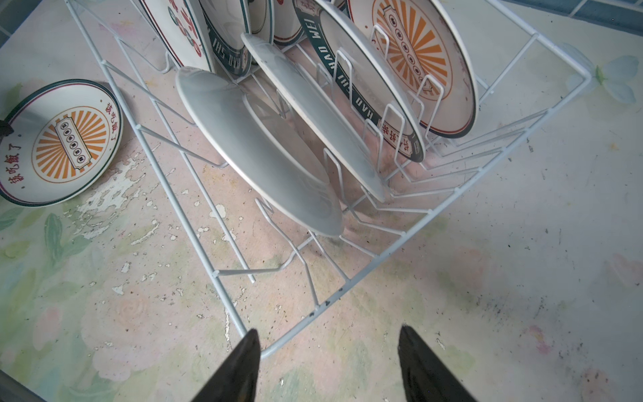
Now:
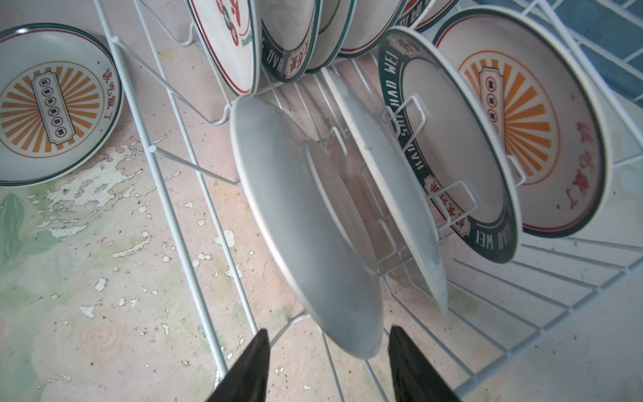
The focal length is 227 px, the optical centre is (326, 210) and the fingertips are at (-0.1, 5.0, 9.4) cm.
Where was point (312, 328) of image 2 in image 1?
[301, 269]
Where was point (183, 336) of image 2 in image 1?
[195, 295]
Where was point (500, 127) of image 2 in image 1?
[413, 56]
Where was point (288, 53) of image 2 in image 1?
[241, 51]
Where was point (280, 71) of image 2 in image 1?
[238, 67]
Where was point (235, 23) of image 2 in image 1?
[194, 38]
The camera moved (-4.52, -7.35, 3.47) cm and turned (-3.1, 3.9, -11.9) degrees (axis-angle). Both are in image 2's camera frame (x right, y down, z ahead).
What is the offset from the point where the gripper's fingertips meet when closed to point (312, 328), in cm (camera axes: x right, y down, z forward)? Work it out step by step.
Match in image 1: (301, 269)
Lens distortion: small
Without the rotation = (301, 269) rotated by (3.1, -3.9, 11.9) degrees = (275, 249)
Shift in y = 249 - 328 = -79 px
Pixels from centre = 249 - 210 = 39 px
Depth = (focal length · move down - pixels from centre · move ahead) / shift = (227 · (-7.35) - 39 · 3.47) / (-79) = (-1668.45 - 135.33) / (-79) = -1803.78 / (-79) = 22.8 cm
Right of the camera ≈ -1.5 cm
Down from the camera ≈ 11.1 cm
Offset = (right, down, depth) - fingertips = (-1.5, 11.1, 22.8) - (-0.1, 5.0, 9.4) = (-1.4, 6.1, 13.4) cm
Would closing now pinch that exact spot? no
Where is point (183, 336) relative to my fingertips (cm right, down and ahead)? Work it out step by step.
Match in image 1: (195, 295)
Lens distortion: small
Without the rotation = (195, 295) rotated by (3.1, -3.9, 11.9) degrees = (162, 254)
Shift in y = 254 - 336 = -82 px
Pixels from centre = 254 - 210 = 44 px
Depth = (focal length · move down - pixels from centre · move ahead) / shift = (227 · (-7.35) - 44 · 3.47) / (-82) = (-1668.45 - 152.68) / (-82) = -1821.13 / (-82) = 22.2 cm
Right of the camera ≈ -14.2 cm
Down from the camera ≈ 11.6 cm
Offset = (right, down, depth) - fingertips = (-14.2, 11.6, 22.2) - (-0.1, 5.0, 9.4) = (-14.1, 6.6, 12.8) cm
Would closing now pinch that exact spot? no
